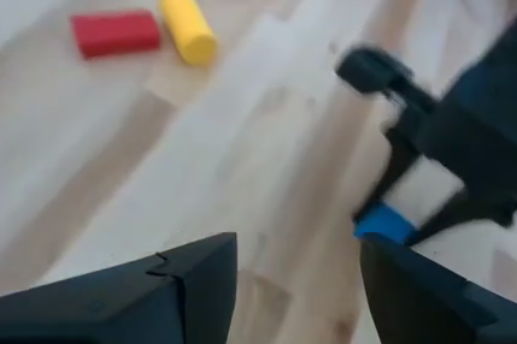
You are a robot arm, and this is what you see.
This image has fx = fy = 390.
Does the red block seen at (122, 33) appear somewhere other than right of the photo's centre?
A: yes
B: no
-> A
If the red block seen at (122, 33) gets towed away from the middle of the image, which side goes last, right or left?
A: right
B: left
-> A
